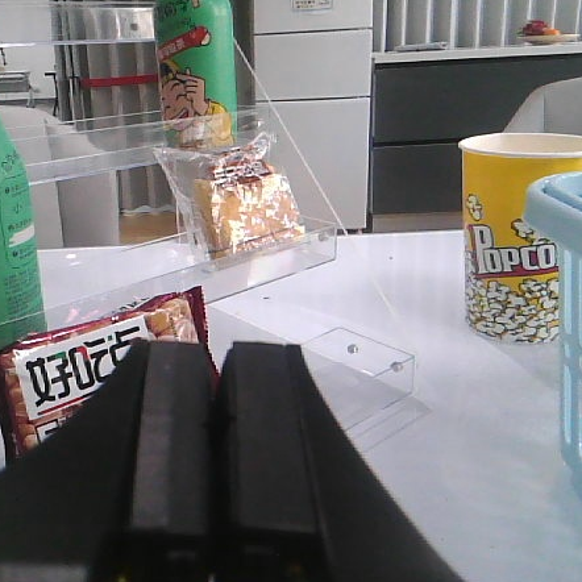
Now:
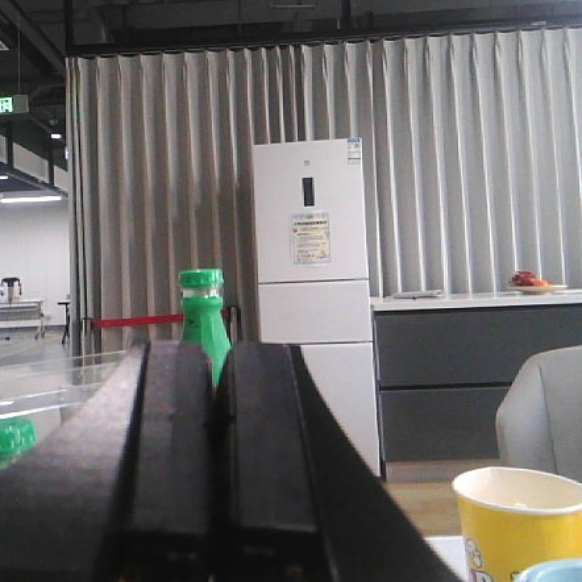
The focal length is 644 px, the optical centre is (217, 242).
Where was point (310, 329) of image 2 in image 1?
[306, 84]
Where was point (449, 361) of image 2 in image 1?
[447, 115]
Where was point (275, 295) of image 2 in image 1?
[272, 47]
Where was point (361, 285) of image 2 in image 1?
[364, 35]
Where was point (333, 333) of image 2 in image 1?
[331, 88]
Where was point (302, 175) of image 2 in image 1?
out of view
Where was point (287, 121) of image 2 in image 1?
out of view
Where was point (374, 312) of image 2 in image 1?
[375, 65]
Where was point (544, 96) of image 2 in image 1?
out of view
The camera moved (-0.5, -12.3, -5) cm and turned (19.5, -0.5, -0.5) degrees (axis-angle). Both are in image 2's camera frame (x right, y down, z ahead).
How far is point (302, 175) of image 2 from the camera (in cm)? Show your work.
Same point in image 1: out of view, so can't triangulate
Depth by eye ≈ 371.0 cm
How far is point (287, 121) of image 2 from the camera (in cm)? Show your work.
Same point in image 1: out of view, so can't triangulate
Depth by eye ≈ 460.7 cm
